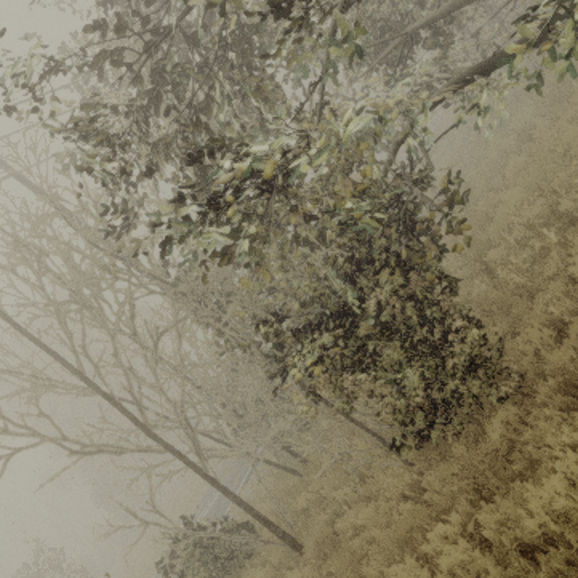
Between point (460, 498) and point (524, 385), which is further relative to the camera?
point (524, 385)

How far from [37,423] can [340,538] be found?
2987cm

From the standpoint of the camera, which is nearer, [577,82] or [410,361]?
[410,361]

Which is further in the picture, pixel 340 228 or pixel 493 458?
pixel 340 228

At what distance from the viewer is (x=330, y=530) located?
8.46 meters

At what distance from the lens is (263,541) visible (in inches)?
368

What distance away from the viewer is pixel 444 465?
6859mm

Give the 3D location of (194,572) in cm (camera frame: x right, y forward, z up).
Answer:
(-206, 1033, -621)

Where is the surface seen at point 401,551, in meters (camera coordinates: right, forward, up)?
(1.50, 6.91, -3.61)

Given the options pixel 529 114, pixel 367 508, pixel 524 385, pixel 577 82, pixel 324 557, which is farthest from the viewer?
pixel 529 114

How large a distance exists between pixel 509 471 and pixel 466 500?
63cm

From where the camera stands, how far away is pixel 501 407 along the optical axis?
6453 mm

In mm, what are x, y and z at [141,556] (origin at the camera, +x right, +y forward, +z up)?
(-8307, 26408, -15160)

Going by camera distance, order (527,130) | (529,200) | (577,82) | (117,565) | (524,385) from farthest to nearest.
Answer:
(117,565), (527,130), (577,82), (529,200), (524,385)

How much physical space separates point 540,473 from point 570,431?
0.63 metres

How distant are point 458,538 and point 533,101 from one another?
14.6m

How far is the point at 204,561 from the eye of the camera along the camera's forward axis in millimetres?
11026

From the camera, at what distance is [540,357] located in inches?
286

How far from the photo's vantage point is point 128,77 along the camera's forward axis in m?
11.1

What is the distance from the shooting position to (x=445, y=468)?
6893mm

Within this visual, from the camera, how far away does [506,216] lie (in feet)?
37.3

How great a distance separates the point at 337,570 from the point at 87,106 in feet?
24.4

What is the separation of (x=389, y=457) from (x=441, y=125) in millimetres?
27540
